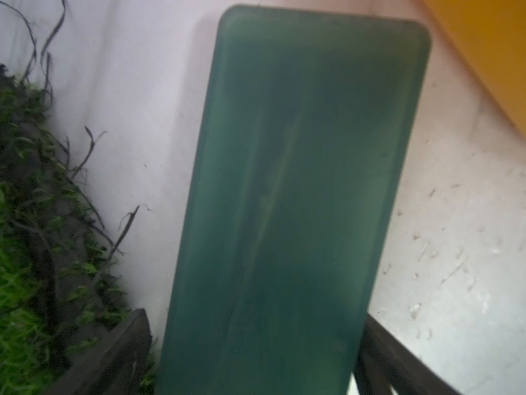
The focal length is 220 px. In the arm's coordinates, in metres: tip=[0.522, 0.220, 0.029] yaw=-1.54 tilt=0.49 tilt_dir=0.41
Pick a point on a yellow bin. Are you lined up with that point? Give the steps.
Yellow bin: pixel (506, 35)
Going straight down, the gripper lands at: (250, 307)
Gap right in the image ≈ 0.090 m
Gap up in the image ≈ 0.101 m
Image right, in the arm's axes = (cos(yaw), sin(yaw)) = (cos(-1.54), sin(-1.54)) = (0.031, -1.000)
Image up, in the arm's axes = (-sin(yaw), cos(yaw)) = (1.000, 0.031)
Move = gap right × image right + gap up × image up = 0.090 × (0.031, -1.000) + 0.101 × (1.000, 0.031) = (0.104, -0.087) m
Goal = tip + move = (0.522, 0.220) + (0.104, -0.087) = (0.626, 0.133) m
Length of the move = √(0.104² + (-0.087)²) = 0.136 m
Lined up (within 0.02 m)? 0.136 ≥ 0.02, so no
